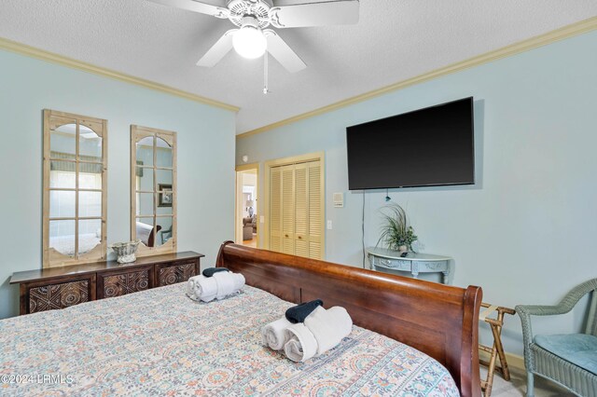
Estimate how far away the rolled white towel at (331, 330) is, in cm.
134.5
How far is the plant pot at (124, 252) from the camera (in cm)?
279.9
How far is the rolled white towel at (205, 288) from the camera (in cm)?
189.2
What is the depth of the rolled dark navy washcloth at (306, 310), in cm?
138.9
